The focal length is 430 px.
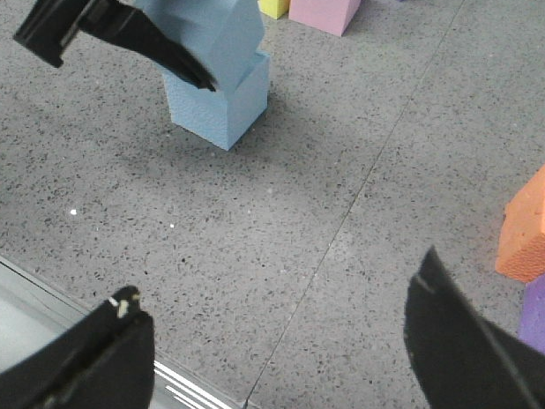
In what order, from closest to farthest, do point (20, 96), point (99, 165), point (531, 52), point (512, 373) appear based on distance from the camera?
point (512, 373) → point (99, 165) → point (20, 96) → point (531, 52)

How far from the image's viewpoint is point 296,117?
386 millimetres

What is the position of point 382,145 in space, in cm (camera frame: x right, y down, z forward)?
(9.4, -5.1, 37.5)

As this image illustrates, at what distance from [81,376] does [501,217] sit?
0.34 m

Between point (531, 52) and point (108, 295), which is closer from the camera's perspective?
point (108, 295)

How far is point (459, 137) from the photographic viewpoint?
0.39 metres

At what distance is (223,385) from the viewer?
0.27 m

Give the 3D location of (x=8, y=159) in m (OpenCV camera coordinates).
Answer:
(-0.209, -0.036, 0.344)

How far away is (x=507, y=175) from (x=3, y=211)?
1.303ft

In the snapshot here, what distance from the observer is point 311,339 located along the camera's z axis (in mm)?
285

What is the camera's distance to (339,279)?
0.31m

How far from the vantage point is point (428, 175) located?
361 mm

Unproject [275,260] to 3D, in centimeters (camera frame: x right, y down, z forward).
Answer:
(0.2, 4.0, 31.3)

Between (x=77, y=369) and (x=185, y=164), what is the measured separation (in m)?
0.28

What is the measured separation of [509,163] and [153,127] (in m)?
0.30

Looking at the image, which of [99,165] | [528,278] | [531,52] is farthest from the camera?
[531,52]

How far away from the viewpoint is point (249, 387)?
0.27 metres

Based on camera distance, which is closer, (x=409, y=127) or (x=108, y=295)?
(x=108, y=295)

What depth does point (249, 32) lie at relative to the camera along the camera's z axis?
0.941ft

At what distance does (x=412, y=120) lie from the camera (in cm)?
39.3

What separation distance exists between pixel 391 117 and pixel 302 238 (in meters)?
0.15

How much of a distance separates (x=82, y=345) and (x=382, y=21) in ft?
1.54

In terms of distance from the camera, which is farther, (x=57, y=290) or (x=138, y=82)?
(x=138, y=82)
